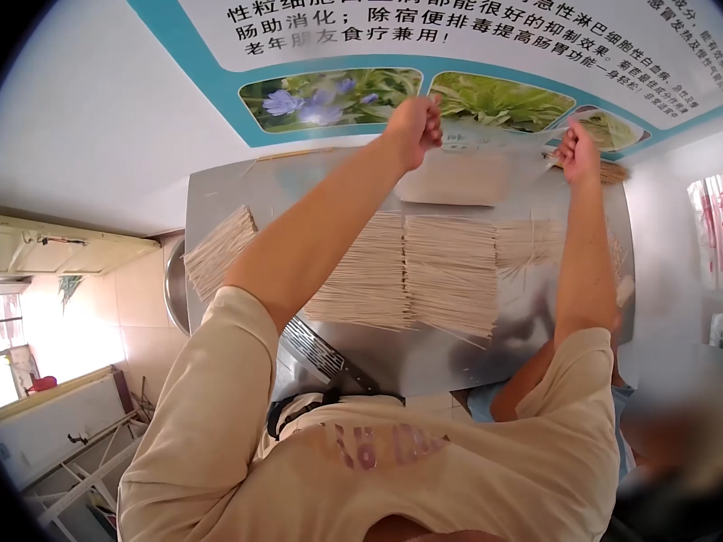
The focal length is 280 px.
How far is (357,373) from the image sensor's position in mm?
693

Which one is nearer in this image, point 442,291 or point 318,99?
point 318,99

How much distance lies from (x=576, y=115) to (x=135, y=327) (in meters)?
1.767

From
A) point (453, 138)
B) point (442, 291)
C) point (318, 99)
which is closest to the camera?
point (318, 99)

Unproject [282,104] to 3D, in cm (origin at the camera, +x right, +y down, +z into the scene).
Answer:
(-16.5, -33.5, 47.3)

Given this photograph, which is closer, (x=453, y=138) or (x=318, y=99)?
(x=318, y=99)

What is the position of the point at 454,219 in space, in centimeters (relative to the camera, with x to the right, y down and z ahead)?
(25.0, -14.0, 71.9)

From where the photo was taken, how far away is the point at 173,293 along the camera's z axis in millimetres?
1301

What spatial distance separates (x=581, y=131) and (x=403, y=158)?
34.3 centimetres

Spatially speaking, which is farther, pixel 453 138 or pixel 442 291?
pixel 442 291

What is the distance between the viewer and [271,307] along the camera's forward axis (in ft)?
0.826

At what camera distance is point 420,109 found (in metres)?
0.311

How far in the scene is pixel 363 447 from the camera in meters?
0.287

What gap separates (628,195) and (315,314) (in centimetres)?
122.3

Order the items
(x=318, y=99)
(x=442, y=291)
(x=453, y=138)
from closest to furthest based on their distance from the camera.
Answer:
(x=318, y=99), (x=453, y=138), (x=442, y=291)

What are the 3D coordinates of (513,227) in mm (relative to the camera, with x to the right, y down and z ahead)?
(430, -124, 700)

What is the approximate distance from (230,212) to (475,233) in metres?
0.692

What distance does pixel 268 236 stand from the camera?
0.256 meters

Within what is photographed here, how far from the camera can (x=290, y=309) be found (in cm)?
27.4

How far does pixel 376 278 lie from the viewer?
0.688 metres

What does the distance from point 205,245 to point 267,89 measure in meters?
0.464

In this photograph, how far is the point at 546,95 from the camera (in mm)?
398

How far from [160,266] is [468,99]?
1759 millimetres
